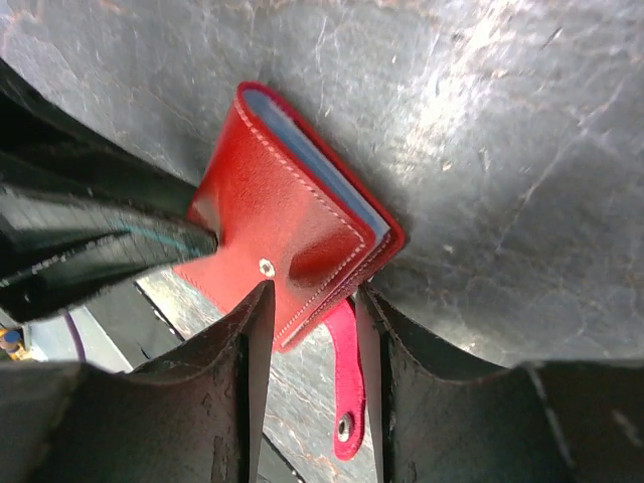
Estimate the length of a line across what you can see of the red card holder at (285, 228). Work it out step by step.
Physical span ≈ 7.4 cm
Edges: (209, 163), (338, 302)
Apparent span = sqrt((338 - 209)^2 + (302 - 163)^2) = 190 px
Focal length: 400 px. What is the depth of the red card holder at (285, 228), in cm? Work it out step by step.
Depth = focal length * physical span / apparent span = 400 * 7.4 / 190 = 15.6 cm
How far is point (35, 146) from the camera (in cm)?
15.1
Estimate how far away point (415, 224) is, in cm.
12.8
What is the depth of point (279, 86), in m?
0.14
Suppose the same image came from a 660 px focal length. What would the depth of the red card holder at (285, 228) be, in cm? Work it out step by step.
Depth = focal length * physical span / apparent span = 660 * 7.4 / 190 = 25.7 cm
